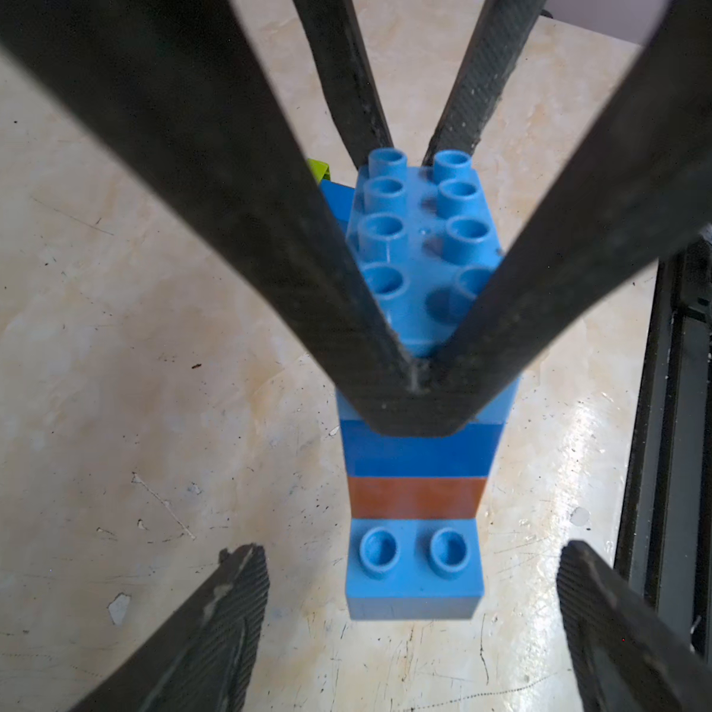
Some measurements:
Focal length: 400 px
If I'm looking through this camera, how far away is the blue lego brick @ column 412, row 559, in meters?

0.090 meters

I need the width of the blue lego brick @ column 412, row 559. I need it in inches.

1.2 inches

